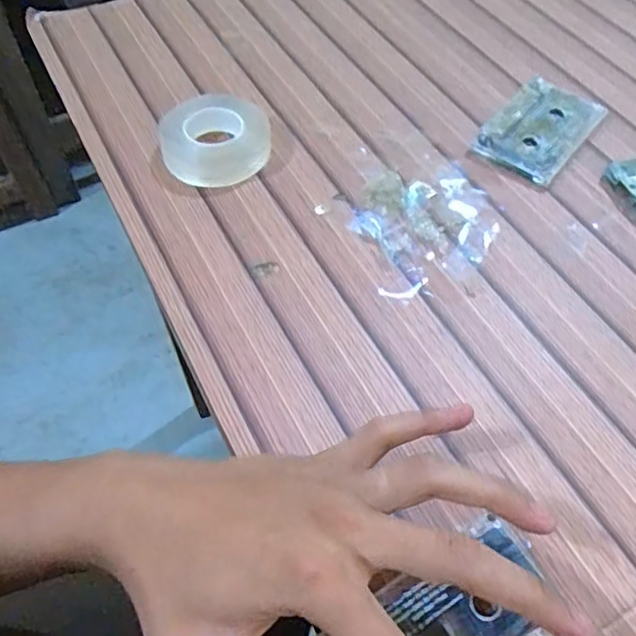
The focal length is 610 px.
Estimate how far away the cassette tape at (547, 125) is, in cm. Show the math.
Endpoints: (471, 149), (607, 112)
Actual span: about 10.4 cm
Apparent span = sqrt((607 - 471)^2 + (149 - 112)^2) = 141 px
Distance = focal length * actual span / apparent span = 610 * 10.4 / 141 = 45.0 cm
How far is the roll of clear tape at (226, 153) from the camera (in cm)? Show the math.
Endpoints: (158, 141), (271, 141)
Actual span: about 8.1 cm
Apparent span = 271 - 158 = 113 px
Distance = focal length * actual span / apparent span = 610 * 8.1 / 113 = 43.7 cm
